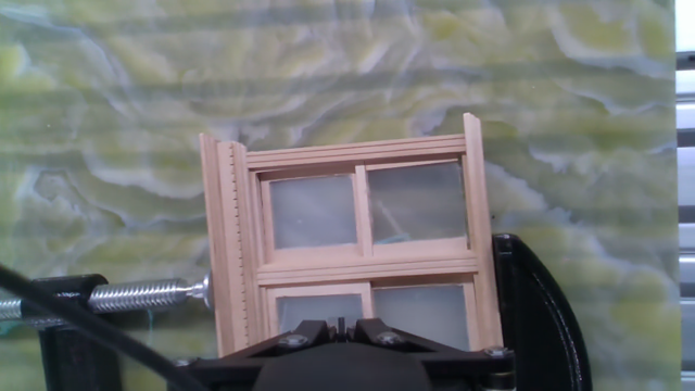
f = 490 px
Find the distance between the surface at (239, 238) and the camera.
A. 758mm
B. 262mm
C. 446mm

B

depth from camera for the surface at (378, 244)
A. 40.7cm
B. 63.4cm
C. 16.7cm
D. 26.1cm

D

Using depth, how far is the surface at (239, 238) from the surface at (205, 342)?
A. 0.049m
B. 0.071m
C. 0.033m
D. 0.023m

B

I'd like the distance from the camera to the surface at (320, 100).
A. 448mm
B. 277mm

B

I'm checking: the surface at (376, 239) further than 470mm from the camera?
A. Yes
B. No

B

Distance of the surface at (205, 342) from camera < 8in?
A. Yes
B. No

B

